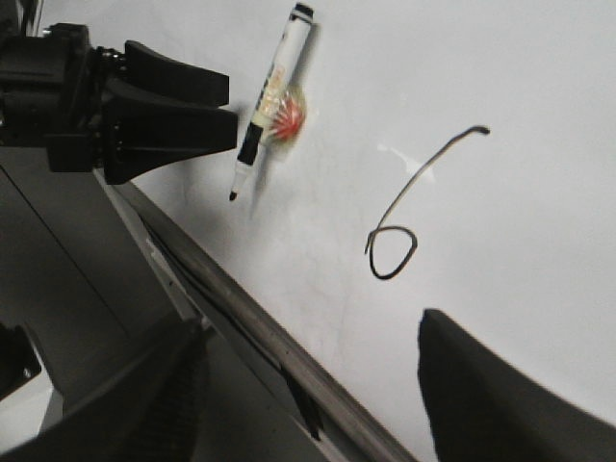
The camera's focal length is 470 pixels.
What depth does the camera see the marker @ 270,96 at? Reply in plain English.
Estimated at 320mm.
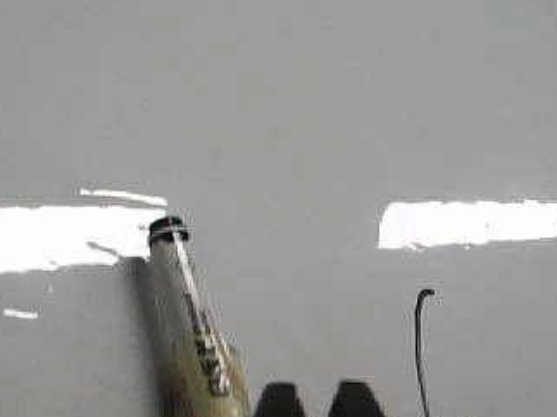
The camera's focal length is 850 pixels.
What depth does the camera see the surface at 487,281 at? Reply in plain English.
Estimated at 407mm.
